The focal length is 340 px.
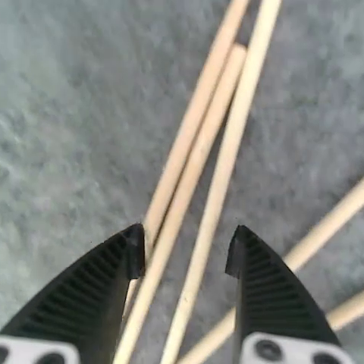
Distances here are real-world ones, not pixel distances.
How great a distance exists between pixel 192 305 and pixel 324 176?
72 mm

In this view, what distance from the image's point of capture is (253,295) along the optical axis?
9.5cm

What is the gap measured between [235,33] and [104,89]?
0.049 metres

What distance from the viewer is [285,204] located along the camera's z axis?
0.127 m

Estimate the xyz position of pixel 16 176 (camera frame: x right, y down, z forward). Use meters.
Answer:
(-0.067, -0.002, 0.137)

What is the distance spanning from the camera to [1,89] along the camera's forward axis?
0.421 ft

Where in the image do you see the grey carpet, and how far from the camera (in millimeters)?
(14, 114), 130 millimeters

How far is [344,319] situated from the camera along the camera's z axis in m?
0.136

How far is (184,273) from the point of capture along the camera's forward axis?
13.9cm

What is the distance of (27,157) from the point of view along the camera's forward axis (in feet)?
0.439

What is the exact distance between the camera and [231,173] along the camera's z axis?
0.416 ft

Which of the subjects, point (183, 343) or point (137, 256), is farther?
point (183, 343)

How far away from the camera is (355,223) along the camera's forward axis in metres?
0.127

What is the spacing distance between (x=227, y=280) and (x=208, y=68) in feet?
0.264

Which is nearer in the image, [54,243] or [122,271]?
[122,271]

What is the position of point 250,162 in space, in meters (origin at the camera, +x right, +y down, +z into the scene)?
(0.024, -0.007, 0.123)

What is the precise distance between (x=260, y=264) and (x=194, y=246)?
1.35 inches
